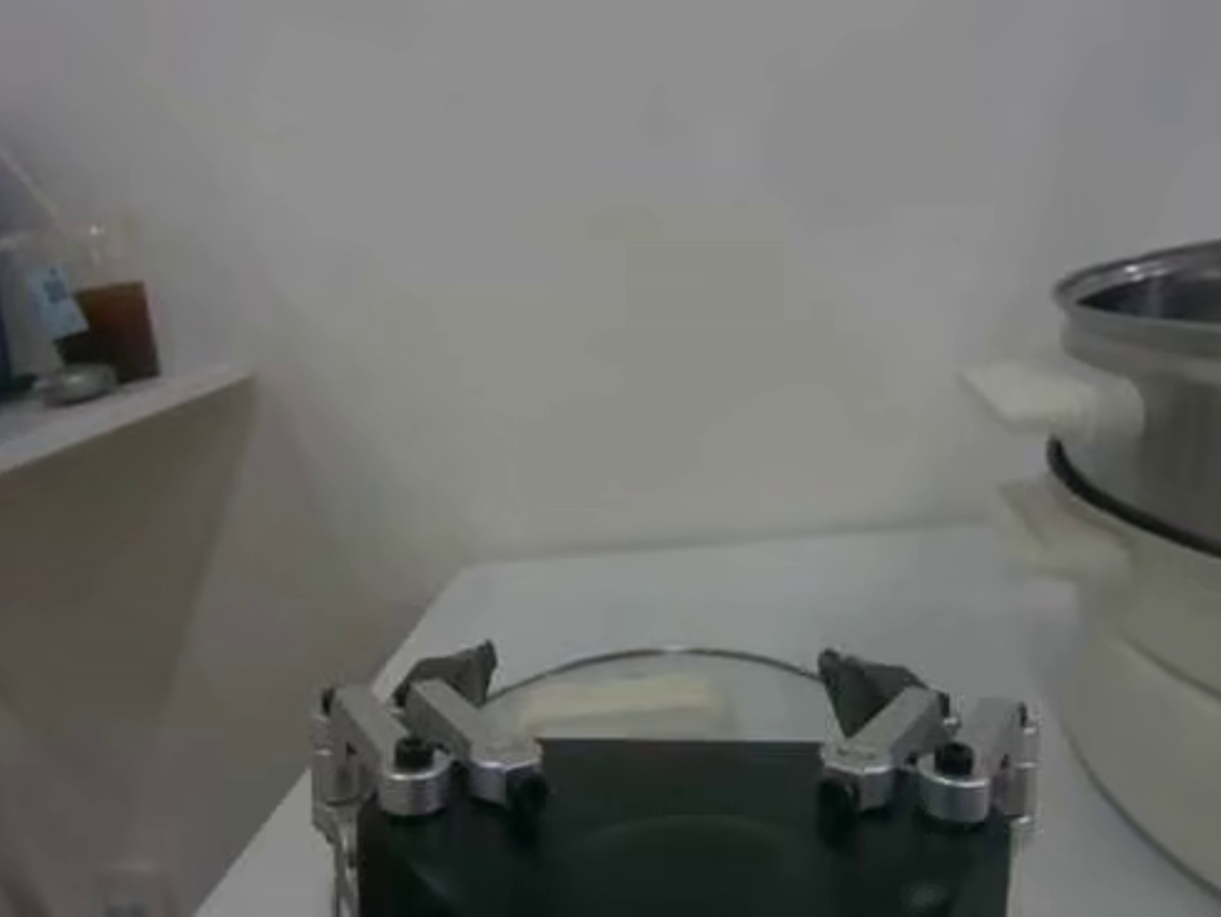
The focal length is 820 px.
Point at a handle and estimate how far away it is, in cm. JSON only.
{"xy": [1070, 402], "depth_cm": 29.1}
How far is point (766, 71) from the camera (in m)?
0.584
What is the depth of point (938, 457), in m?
0.648
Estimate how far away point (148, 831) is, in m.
0.917
